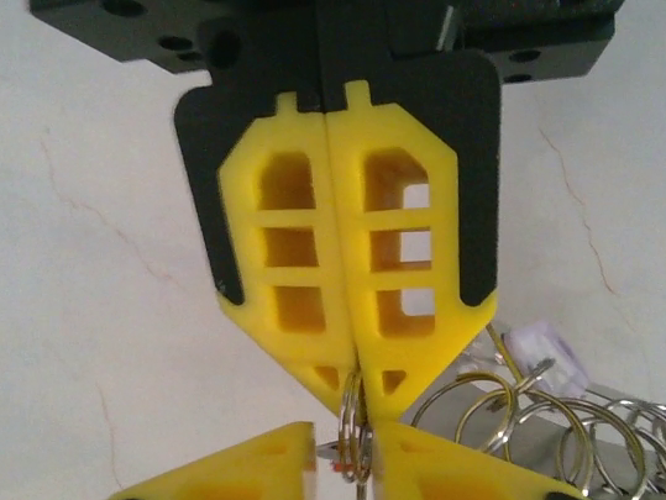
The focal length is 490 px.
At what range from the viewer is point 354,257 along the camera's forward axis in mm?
83

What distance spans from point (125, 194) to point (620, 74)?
1.126 ft

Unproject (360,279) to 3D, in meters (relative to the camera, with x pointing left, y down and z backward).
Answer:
(-0.005, 0.005, -0.084)

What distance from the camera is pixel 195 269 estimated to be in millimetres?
349

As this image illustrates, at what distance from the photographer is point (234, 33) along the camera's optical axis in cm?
8.1

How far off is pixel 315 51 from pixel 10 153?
47.5 cm

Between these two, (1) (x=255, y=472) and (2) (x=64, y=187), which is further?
(2) (x=64, y=187)

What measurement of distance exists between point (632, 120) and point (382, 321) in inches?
9.15

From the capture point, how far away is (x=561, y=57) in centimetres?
10.6

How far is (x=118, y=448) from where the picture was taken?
1.182ft

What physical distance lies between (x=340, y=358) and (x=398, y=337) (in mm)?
12

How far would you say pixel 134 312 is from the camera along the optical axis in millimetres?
368

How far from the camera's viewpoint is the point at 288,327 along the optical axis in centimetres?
9.3

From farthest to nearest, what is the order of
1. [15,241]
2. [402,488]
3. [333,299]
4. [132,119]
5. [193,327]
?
1. [15,241]
2. [132,119]
3. [193,327]
4. [333,299]
5. [402,488]

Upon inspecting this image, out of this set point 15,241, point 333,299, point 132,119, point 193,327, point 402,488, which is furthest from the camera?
point 15,241

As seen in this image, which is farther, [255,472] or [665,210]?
[665,210]

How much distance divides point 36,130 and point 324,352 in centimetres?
45.0

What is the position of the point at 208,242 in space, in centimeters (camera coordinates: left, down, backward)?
(2.3, -0.1, -9.0)

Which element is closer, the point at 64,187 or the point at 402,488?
the point at 402,488

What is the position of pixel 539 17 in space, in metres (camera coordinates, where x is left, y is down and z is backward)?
(-0.041, -0.046, -0.096)

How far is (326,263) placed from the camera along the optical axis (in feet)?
0.280

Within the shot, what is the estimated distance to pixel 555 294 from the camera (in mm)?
255

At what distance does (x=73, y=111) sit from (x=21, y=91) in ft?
0.250
